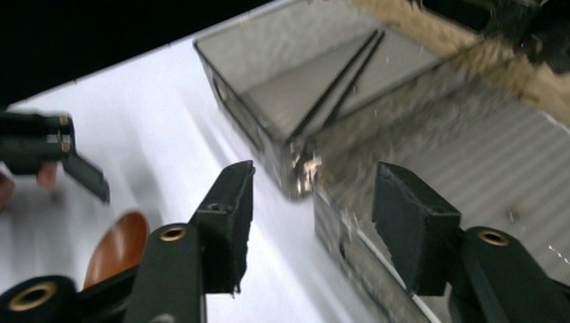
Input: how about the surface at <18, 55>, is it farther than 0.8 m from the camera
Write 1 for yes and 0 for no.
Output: 0
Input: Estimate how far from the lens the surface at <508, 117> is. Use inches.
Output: around 10.6 in
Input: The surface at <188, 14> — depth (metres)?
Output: around 0.439 m
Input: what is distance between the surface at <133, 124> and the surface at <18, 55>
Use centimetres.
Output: around 23.0 cm
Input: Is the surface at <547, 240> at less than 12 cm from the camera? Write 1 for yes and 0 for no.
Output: 0
